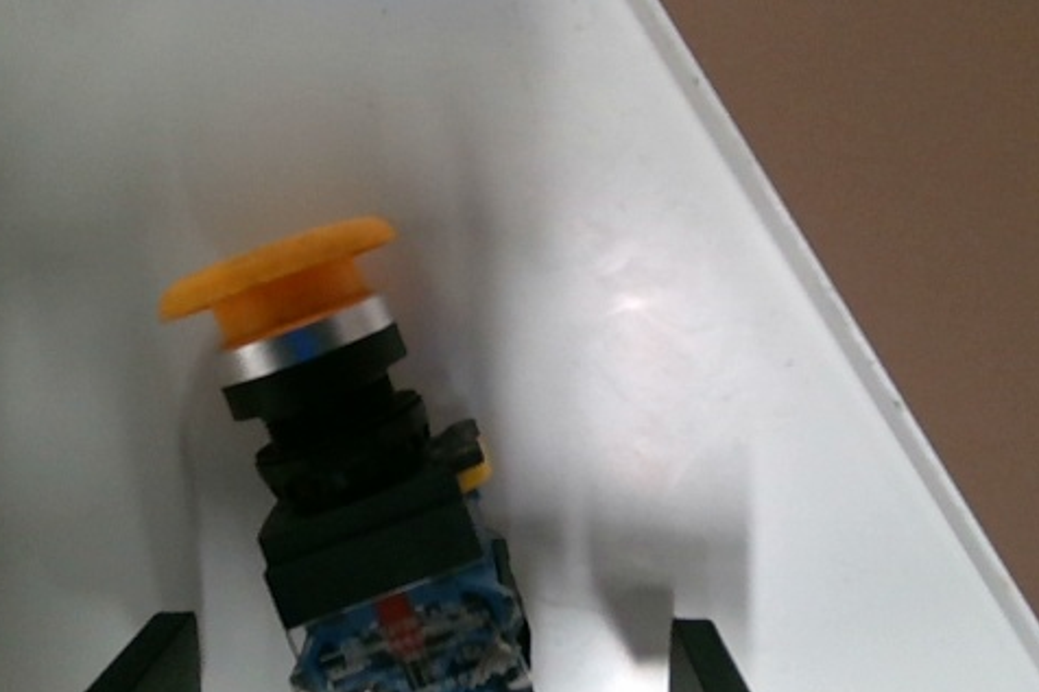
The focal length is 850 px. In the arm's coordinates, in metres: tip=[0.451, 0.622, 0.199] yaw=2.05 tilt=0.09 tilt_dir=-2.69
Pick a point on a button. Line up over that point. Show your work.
Button: pixel (354, 507)
Where the gripper would land: (443, 642)
Error right in the picture ~ -0.012 m
Error up in the picture ~ 0.034 m
Picture right, in the arm's axes = (cos(yaw), sin(yaw)) = (cos(2.05), sin(2.05)) = (-0.461, 0.887)
Picture up, in the arm's axes = (-sin(yaw), cos(yaw)) = (-0.887, -0.461)
Move = error right * picture right + error up * picture up = -0.012 * (-0.461, 0.887) + 0.034 * (-0.887, -0.461) = (-0.025, -0.026) m
Goal = tip + move = (0.451, 0.622) + (-0.025, -0.026) = (0.426, 0.596) m
Distance to move = sqrt((-0.025)**2 + (-0.026)**2) = 0.036 m
Already lined up (within 0.02 m)? 0.036 >= 0.02, so no
